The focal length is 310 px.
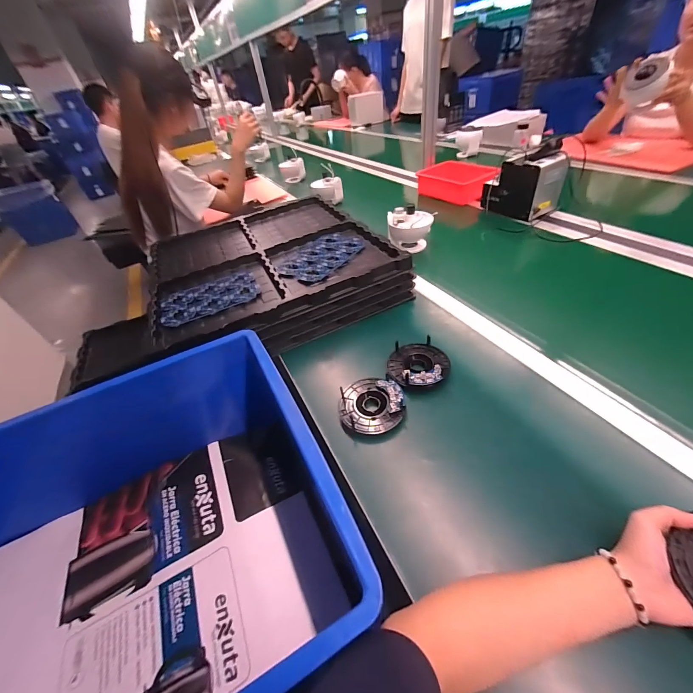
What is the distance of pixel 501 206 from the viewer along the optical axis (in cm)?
92.1

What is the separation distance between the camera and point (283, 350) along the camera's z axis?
613 mm

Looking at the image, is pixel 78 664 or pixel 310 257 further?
pixel 310 257

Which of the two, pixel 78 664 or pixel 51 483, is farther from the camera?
pixel 51 483

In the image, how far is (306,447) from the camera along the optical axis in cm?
33.3

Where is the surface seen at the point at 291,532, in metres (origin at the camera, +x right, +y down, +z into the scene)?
(-0.083, 0.282, 0.463)

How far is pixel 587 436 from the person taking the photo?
41.0 cm

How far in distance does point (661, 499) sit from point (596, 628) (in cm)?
17.5

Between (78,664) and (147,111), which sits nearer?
(78,664)

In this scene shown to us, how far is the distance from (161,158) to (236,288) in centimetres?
73.8

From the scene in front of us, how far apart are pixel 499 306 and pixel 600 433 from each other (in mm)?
707

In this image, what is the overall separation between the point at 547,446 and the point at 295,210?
0.94 meters

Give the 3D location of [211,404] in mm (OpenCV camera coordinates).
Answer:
(-288, 124, 652)

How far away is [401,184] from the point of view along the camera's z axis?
5.072 feet

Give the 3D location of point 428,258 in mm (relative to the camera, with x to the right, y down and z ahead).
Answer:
(296, -317, 1108)

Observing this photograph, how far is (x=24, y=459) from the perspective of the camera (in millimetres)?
476

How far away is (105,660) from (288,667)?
344 mm

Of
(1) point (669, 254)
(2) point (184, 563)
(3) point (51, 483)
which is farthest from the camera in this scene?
(1) point (669, 254)

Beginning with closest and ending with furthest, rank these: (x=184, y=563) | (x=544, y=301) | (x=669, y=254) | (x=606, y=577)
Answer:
(x=606, y=577) < (x=184, y=563) < (x=669, y=254) < (x=544, y=301)

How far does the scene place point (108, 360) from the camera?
107.6 cm

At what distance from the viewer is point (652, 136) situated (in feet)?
4.07

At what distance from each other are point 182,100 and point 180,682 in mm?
1529

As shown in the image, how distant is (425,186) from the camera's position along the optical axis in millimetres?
1139
